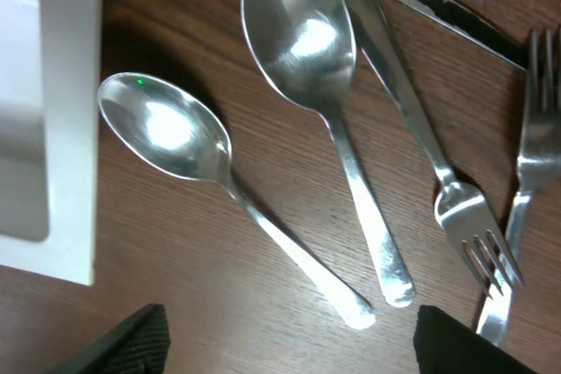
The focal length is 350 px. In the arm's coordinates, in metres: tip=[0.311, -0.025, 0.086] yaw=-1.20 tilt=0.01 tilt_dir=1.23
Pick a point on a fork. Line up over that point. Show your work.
Fork: pixel (553, 131)
Where the gripper would land: (290, 184)
Gap right in the picture ≈ 0.115 m
Gap up in the picture ≈ 0.035 m
Picture right, in the arm's axes = (cos(yaw), sin(yaw)) = (cos(-1.20), sin(-1.20)) = (0.362, -0.932)
Picture up, in the arm's axes = (-sin(yaw), cos(yaw)) = (0.932, 0.362)
Move = gap right × picture right + gap up × picture up = 0.115 × (0.362, -0.932) + 0.035 × (0.932, 0.362) = (0.074, -0.095) m
Goal = tip + move = (0.311, -0.025) + (0.074, -0.095) = (0.385, -0.120) m
Distance to move = √(0.074² + (-0.095)²) = 0.120 m
Lined up before the move (within 0.02 m)? 0.120 ≥ 0.02, so no
